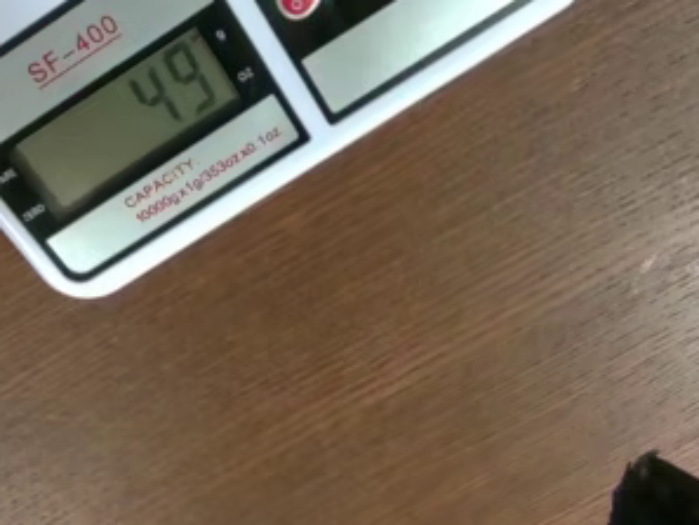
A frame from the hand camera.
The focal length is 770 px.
Q: Is the display under 0.0086 metres across?
A: No.
Q: left or right: which way should the display move to be centred horizontally in the shot?
A: Right.
